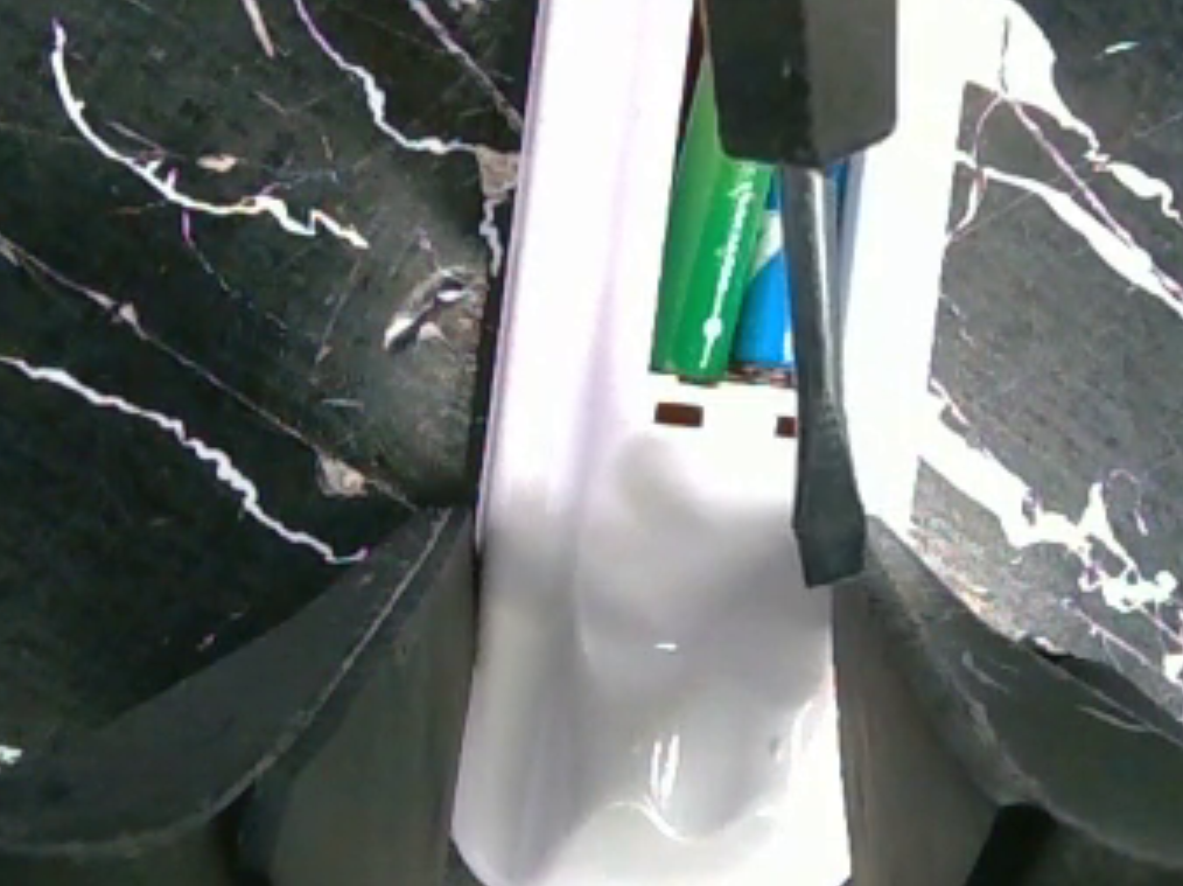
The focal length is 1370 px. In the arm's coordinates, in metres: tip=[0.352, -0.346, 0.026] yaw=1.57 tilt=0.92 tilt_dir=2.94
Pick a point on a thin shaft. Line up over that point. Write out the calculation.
Thin shaft: at (824, 520)
Spot straight below the gripper: (645, 550)
Error right in the picture ≈ 0.014 m
Error up in the picture ≈ 0.005 m
Picture right, in the arm's axes = (cos(yaw), sin(yaw)) = (cos(1.57), sin(1.57)) = (0.001, 1.000)
Picture up, in the arm's axes = (-sin(yaw), cos(yaw)) = (-1.000, 0.001)
Move = error right · picture right + error up · picture up = 0.014 · (0.001, 1.000) + 0.005 · (-1.000, 0.001) = (-0.005, 0.014) m
Target = tip + move = (0.352, -0.346) + (-0.005, 0.014) = (0.347, -0.332) m
Length of the move = √((-0.005)² + 0.014²) = 0.015 m
Lined up before moving (within 0.02 m)? 0.015 < 0.02, so yes
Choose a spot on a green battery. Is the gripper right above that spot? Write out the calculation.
Green battery: at (715, 218)
Spot straight below the gripper: (645, 550)
Error right in the picture ≈ 0.006 m
Error up in the picture ≈ 0.036 m
Picture right, in the arm's axes = (cos(yaw), sin(yaw)) = (cos(1.57), sin(1.57)) = (0.001, 1.000)
Picture up, in the arm's axes = (-sin(yaw), cos(yaw)) = (-1.000, 0.001)
Move = error right · picture right + error up · picture up = 0.006 · (0.001, 1.000) + 0.036 · (-1.000, 0.001) = (-0.036, 0.006) m
Target = tip + move = (0.352, -0.346) + (-0.036, 0.006) = (0.316, -0.340) m
Length of the move = √((-0.036)² + 0.006²) = 0.036 m
Lined up (within 0.02 m)? 0.036 ≥ 0.02, so no
